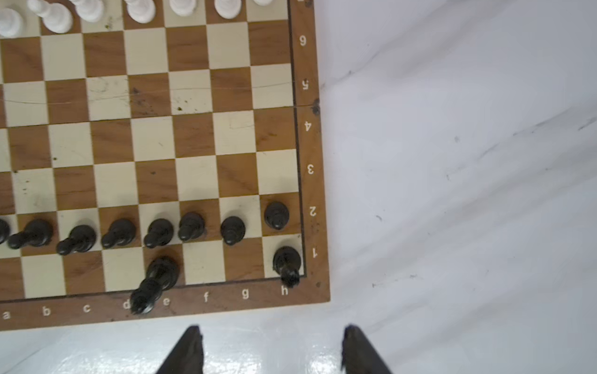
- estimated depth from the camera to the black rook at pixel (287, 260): 19.6 cm.
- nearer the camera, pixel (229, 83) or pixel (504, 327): Pixel (229, 83).
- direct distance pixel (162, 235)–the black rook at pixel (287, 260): 7.6 cm.
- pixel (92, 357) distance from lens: 21.6 cm.
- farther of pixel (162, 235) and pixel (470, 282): Pixel (470, 282).
